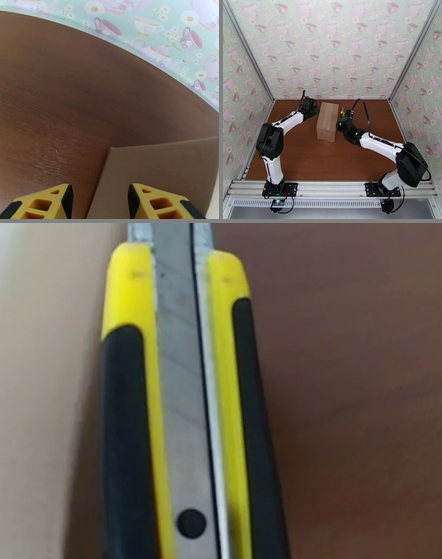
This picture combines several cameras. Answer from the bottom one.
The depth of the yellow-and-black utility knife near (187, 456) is 7.5 cm.
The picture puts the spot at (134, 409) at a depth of 7.2 cm.
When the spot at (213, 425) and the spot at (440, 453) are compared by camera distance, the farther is the spot at (440, 453).
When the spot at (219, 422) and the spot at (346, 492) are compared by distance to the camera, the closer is the spot at (219, 422).
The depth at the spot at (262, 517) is 7.4 cm.
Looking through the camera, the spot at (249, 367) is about 8.1 cm away.
